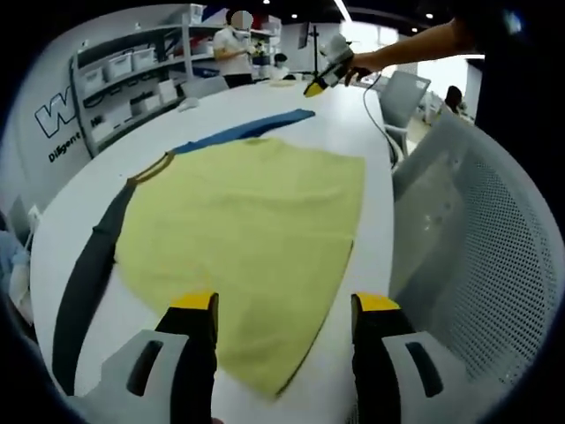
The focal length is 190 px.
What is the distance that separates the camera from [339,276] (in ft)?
0.552

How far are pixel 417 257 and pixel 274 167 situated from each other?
25.0 cm

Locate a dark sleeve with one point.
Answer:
(84,283)

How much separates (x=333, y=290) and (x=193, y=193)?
234mm

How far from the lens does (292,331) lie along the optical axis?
13.2cm

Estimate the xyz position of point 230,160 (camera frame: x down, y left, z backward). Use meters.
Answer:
(-0.095, 0.102, -0.327)

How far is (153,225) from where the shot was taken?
0.695 ft

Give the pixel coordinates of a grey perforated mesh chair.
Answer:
(481, 265)

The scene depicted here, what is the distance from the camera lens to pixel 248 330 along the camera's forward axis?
13.2cm

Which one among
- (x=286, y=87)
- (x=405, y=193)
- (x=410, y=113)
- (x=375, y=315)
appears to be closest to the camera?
(x=375, y=315)

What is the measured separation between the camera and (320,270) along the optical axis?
17.4 centimetres

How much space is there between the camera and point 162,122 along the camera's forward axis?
0.679 metres

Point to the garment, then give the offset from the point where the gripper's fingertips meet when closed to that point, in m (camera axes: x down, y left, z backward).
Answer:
(243, 238), offset (-0.020, 0.045, -0.077)

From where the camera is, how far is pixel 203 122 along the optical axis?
55.6cm

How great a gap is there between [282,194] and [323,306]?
0.509 ft

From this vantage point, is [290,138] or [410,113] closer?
[290,138]

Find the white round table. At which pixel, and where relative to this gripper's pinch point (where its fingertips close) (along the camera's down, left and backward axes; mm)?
(344, 119), offset (-341, -188, -399)

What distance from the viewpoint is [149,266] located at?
16.8 cm

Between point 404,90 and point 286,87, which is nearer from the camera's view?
point 404,90

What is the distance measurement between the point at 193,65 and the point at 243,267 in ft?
11.964

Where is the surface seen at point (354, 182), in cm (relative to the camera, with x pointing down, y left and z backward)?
(-4.5, -10.6, -27.6)
